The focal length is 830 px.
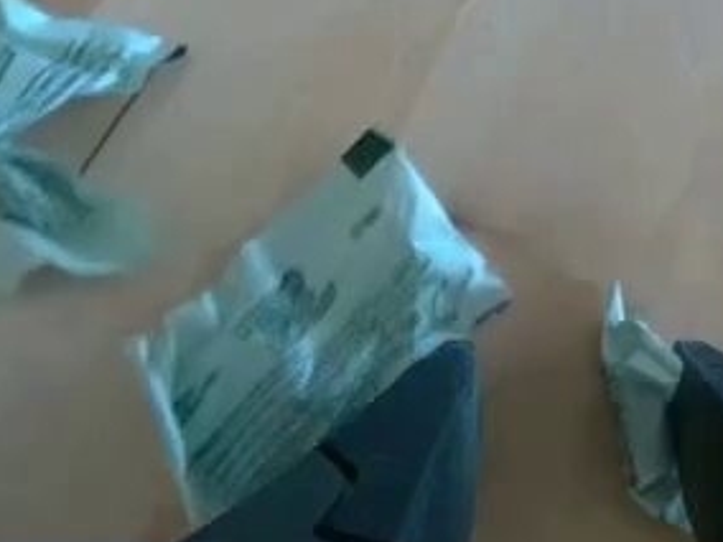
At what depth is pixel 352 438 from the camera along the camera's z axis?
0.257 feet

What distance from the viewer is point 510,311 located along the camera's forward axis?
113mm

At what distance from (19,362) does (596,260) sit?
0.248 feet

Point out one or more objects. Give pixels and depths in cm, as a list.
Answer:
- larger packet (301, 342): 10.5 cm
- small crumpled packet (642, 405): 10.6 cm

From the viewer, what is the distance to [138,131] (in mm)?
119

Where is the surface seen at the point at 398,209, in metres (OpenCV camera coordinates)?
(0.005, -0.008, 0.109)

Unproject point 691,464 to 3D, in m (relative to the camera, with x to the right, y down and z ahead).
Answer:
(0.039, 0.023, 0.094)

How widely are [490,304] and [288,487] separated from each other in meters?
0.05

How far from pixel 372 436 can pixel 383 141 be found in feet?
0.15

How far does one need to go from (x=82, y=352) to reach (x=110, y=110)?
3.3 centimetres

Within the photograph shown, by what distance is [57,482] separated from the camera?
10.7 cm

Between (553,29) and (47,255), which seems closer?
(47,255)

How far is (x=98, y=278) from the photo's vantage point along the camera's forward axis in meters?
0.11

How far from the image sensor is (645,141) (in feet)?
0.39

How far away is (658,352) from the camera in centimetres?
10.7

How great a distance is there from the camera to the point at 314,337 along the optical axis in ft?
0.35
